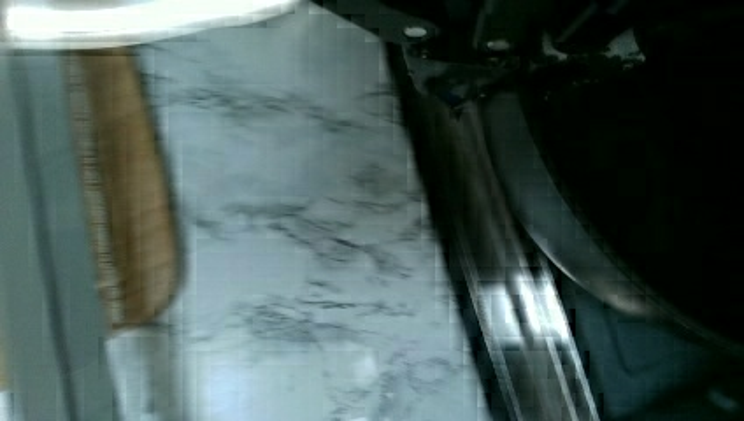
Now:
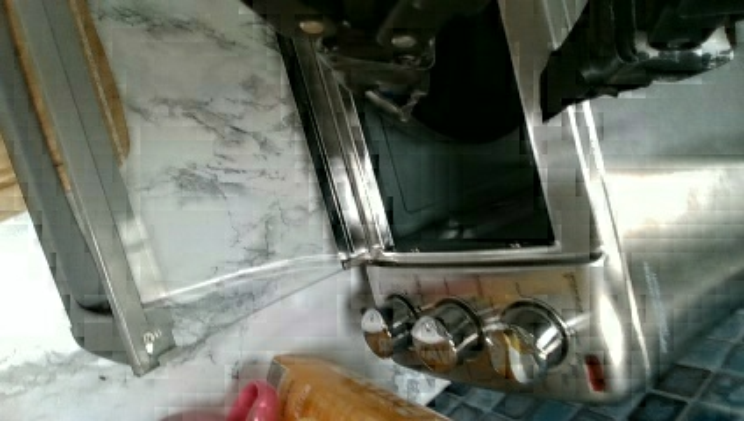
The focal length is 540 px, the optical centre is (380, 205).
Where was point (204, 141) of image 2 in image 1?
[294, 262]
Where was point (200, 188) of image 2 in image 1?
[284, 335]
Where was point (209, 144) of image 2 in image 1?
[302, 267]
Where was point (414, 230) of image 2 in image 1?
[637, 408]
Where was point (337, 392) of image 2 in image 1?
out of view
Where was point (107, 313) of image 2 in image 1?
out of view
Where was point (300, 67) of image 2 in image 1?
[431, 146]
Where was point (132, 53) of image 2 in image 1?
[204, 146]
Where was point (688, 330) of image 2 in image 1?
out of view
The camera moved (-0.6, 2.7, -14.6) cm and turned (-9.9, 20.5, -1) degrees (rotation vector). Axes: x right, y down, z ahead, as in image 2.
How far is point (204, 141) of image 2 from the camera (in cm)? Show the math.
Same point in image 1: (294, 262)
Lens distortion: small
Without the rotation = (294, 262) rotated by (9.9, -20.5, 1) degrees = (74, 165)
Parallax in x = 74 − 204 = -130 px
Pixels from centre = 74 − 380 = -306 px
Depth = (focal length × move right − pixels from centre × move ahead) / parallax = (540 × (-0.6) − (-306) × (-14.6)) / (-130) = (-324 − 4467.6) / (-130) = -4791.6 / (-130) = 36.9 cm
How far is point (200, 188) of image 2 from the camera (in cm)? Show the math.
Same point in image 1: (284, 335)
Lens distortion: small
Without the rotation = (284, 335) rotated by (9.9, -20.5, 1) degrees = (65, 246)
Parallax in x = 65 − 200 = -135 px
Pixels from centre = 65 − 380 = -315 px
Depth = (focal length × move right − pixels from centre × move ahead) / parallax = (540 × (-0.6) − (-315) × (-14.6)) / (-135) = (-324 − 4599) / (-135) = -4923 / (-135) = 36.5 cm
